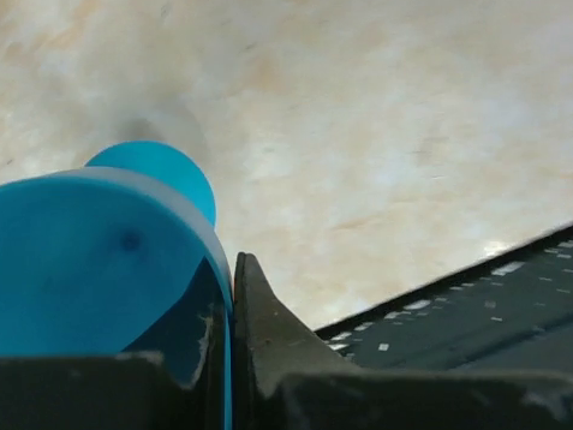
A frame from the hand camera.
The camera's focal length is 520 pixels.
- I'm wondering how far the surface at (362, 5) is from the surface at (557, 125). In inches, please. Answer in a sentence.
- Between the surface at (557, 125) and the surface at (362, 5), the distance is 5.6 in.
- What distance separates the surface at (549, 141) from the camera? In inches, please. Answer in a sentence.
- The distance from the camera to the surface at (549, 141) is 13.1 in.
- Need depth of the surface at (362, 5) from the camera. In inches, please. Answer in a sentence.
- The range from the camera to the surface at (362, 5) is 11.2 in.
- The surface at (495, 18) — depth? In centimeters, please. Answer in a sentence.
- The distance between the lens and the surface at (495, 18) is 29.7 cm.
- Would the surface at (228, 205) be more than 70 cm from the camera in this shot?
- no
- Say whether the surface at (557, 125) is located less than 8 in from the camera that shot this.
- no
